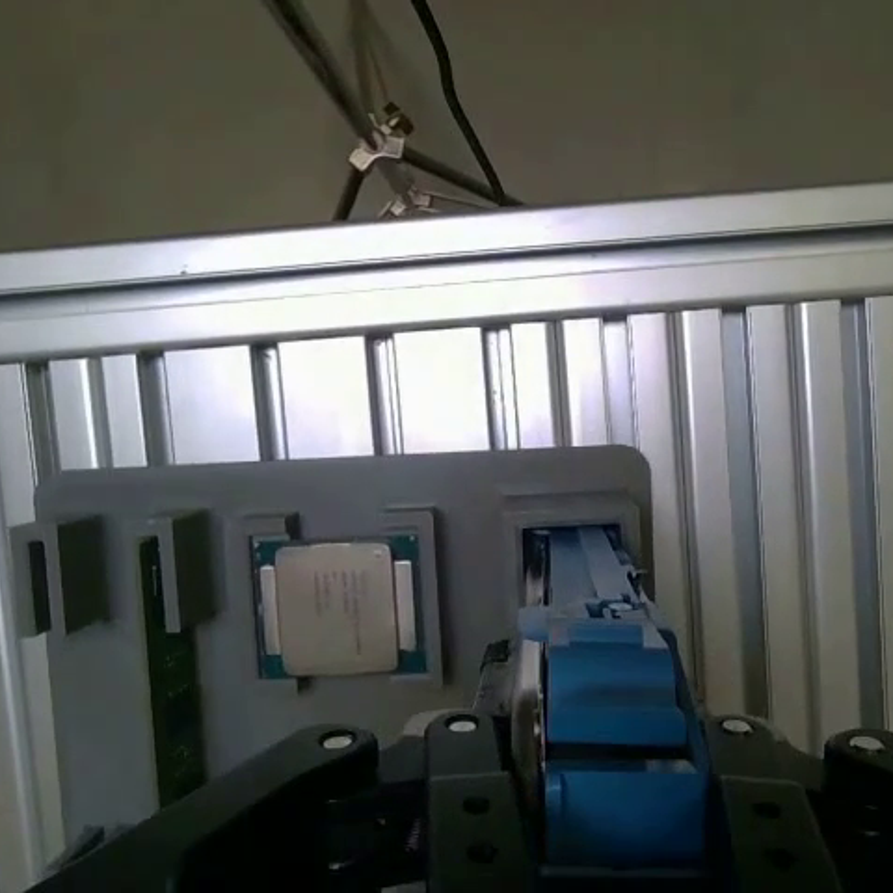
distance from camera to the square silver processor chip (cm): 23.0
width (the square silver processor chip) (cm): 3.7
